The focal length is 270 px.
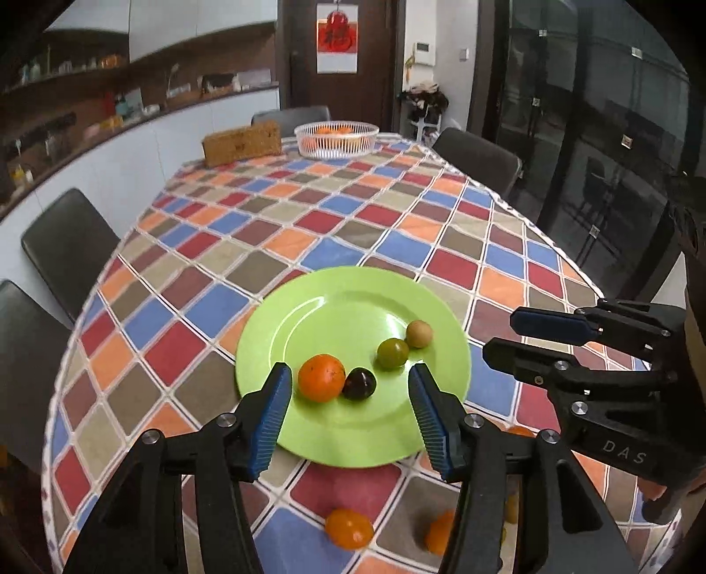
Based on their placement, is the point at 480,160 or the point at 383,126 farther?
the point at 383,126

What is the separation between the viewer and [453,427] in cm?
7.6

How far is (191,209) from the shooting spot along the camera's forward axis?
0.500 m

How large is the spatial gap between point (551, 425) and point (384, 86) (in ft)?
8.257

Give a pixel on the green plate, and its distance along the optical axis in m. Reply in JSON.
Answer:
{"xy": [336, 433], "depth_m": 0.195}

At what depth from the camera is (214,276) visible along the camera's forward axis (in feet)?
1.122

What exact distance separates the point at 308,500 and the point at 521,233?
547 mm

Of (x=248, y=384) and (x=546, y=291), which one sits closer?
(x=248, y=384)

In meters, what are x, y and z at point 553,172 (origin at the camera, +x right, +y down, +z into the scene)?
(1.120, -0.703, 1.057)

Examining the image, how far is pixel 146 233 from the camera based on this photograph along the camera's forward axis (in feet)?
1.453

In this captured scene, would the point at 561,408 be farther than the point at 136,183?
No

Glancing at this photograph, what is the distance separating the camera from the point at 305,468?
184mm

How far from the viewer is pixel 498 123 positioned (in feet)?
4.418

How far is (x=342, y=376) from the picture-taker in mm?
214

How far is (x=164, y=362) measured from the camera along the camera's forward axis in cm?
24.4

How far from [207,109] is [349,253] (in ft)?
5.673

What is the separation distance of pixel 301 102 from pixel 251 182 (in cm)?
176.4

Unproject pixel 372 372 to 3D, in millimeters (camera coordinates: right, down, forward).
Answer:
(20, 67, 243)
